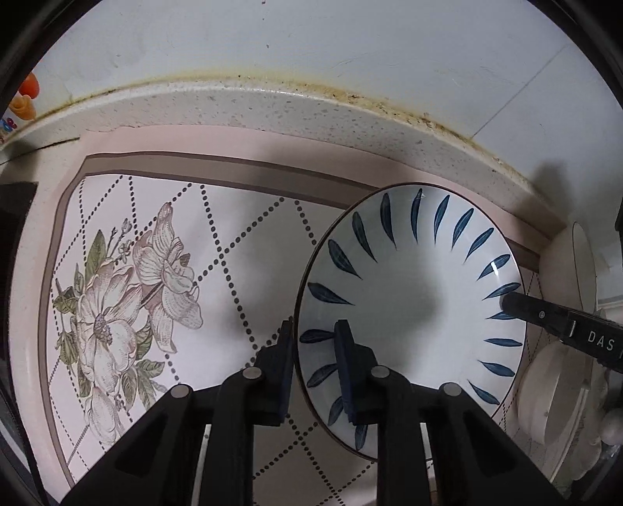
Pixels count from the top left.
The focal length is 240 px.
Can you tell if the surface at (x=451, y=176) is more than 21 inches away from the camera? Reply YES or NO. NO
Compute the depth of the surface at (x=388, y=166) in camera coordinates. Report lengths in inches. 8.4 inches
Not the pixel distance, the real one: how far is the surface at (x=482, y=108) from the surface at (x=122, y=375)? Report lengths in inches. 15.5 inches
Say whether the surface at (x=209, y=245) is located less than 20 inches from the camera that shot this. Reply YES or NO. YES
